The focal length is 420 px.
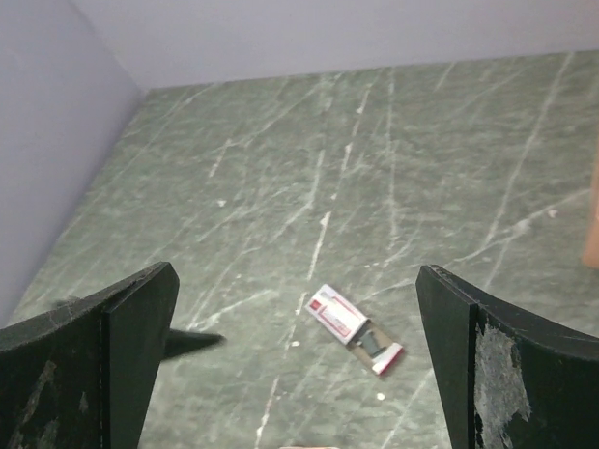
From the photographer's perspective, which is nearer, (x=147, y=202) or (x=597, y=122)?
(x=597, y=122)

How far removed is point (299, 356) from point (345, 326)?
0.065 metres

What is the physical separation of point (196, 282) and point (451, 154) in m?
0.380

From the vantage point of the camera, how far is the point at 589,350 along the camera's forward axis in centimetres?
6.8

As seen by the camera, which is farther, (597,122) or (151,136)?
(151,136)

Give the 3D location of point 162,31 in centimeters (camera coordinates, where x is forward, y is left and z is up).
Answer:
(75.9, 24.7, 34.9)

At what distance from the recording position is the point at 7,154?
2.293 feet

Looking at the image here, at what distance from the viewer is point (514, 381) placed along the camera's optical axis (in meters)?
0.078

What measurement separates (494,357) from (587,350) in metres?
0.022

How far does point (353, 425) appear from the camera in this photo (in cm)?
41.1

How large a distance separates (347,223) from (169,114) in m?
0.478

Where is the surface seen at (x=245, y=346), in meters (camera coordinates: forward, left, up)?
(0.502, 0.064, -0.145)

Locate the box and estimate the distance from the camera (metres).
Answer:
[354,328], 0.448 metres

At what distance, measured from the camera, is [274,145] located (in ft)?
2.176

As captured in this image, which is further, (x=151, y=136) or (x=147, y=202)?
(x=151, y=136)

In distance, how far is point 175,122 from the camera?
80.5cm

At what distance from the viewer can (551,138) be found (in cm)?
48.7

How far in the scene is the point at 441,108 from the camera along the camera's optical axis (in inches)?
22.60
